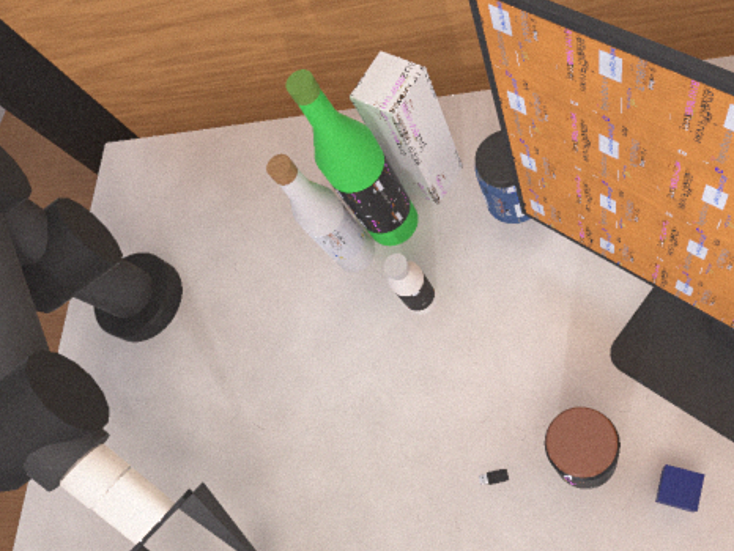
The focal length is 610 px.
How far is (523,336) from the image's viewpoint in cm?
77.1

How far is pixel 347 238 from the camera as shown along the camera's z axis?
0.825m

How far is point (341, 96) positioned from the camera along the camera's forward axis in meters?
1.108

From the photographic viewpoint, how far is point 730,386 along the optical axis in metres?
0.650

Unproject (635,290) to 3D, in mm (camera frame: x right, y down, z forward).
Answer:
(340, 20, 743)

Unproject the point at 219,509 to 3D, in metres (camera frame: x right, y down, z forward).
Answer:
(-0.164, 0.265, 0.681)

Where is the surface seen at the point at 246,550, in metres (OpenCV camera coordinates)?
(-0.134, 0.310, 0.672)

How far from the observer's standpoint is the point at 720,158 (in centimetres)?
40.4

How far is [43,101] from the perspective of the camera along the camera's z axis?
2.127 metres

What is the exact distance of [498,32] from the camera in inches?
18.64

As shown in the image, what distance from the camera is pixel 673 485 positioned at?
23.83 inches

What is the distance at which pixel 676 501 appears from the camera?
0.598 meters
